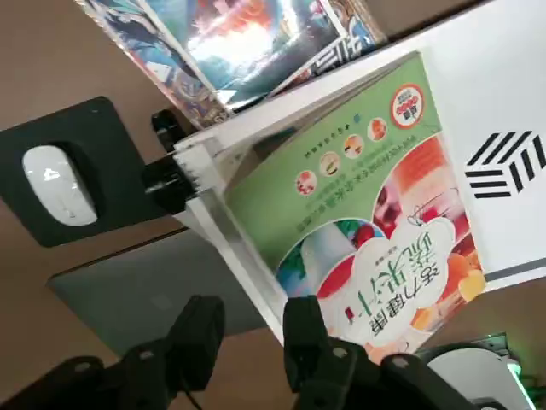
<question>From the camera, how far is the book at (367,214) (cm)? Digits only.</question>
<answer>24</answer>
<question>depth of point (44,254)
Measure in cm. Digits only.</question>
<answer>48</answer>
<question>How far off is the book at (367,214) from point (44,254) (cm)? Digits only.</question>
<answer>48</answer>
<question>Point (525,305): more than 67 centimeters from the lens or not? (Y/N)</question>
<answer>N</answer>
